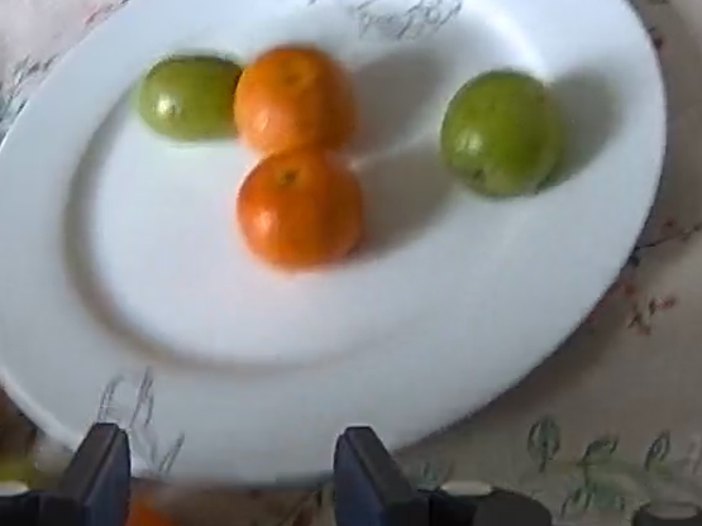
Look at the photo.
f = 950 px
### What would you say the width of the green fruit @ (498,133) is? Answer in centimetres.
It measures about 3.0 centimetres.

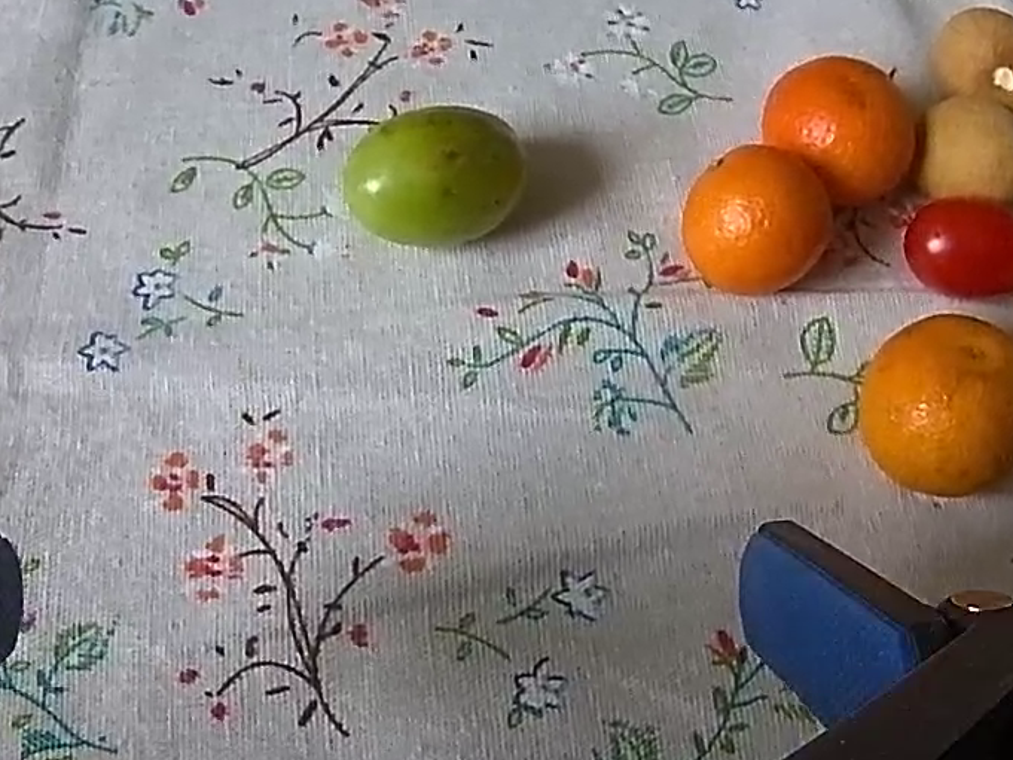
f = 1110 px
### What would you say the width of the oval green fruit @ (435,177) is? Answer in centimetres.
It measures about 3.4 centimetres.

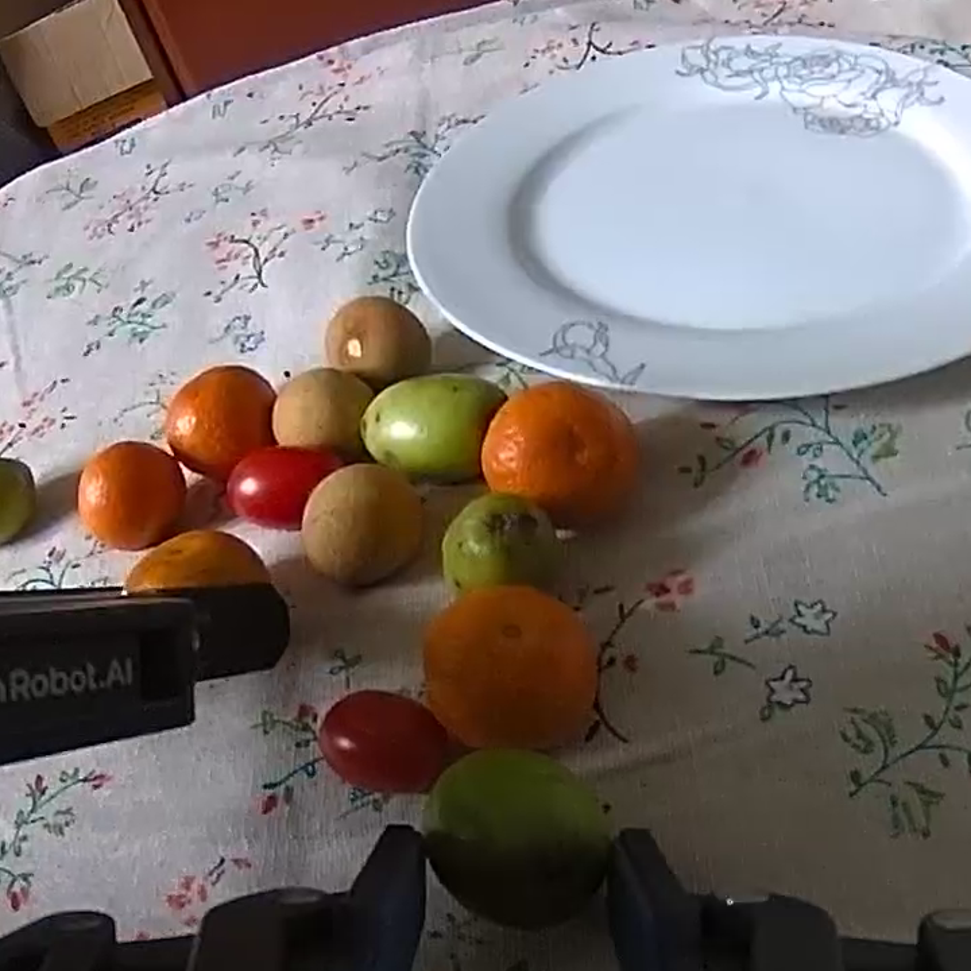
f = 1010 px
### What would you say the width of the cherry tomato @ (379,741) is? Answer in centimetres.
It measures about 2.6 centimetres.

